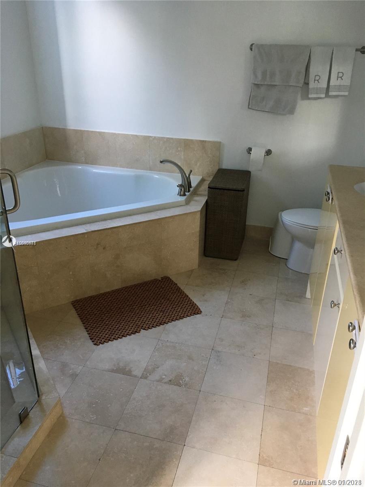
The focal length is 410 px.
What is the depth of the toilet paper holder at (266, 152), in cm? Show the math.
Edge pixels: (246, 150), (272, 152)
True size: about 20.5 cm
Apparent size = sqrt((272 - 246)^2 + (152 - 150)^2) = 26 px
Depth = focal length * true size / apparent size = 410 * 20.5 / 26 = 323.3 cm
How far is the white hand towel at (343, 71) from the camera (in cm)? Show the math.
Edge pixels: (344, 46), (339, 96)
True size: about 34.9 cm
Apparent size = sqrt((344 - 339)^2 + (96 - 46)^2) = 50 px
Depth = focal length * true size / apparent size = 410 * 34.9 / 50 = 286.2 cm
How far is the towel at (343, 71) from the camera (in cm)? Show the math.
Edge pixels: (344, 46), (338, 96)
True size: about 34.8 cm
Apparent size = sqrt((344 - 338)^2 + (96 - 46)^2) = 50 px
Depth = focal length * true size / apparent size = 410 * 34.8 / 50 = 285.4 cm
